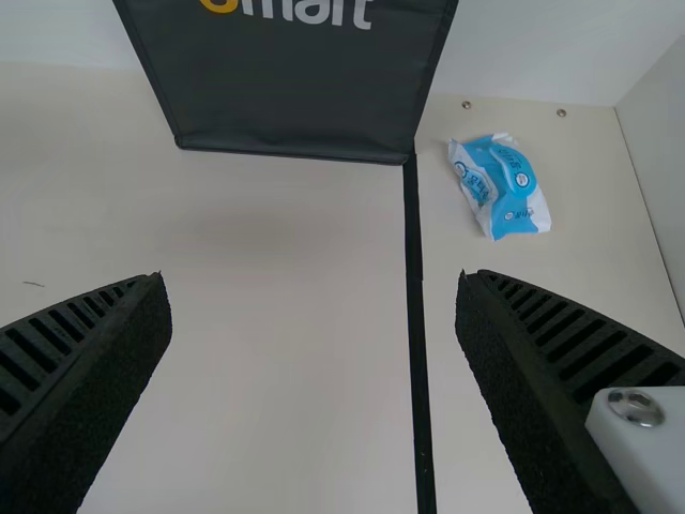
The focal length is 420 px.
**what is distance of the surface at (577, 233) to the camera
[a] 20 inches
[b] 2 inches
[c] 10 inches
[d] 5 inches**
a

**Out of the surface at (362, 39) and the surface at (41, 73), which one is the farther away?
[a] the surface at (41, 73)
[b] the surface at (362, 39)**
a

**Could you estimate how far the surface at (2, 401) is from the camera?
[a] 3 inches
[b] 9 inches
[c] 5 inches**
a

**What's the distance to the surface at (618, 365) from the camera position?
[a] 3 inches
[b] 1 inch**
a

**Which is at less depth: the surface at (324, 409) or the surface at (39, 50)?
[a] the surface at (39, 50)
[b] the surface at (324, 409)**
b

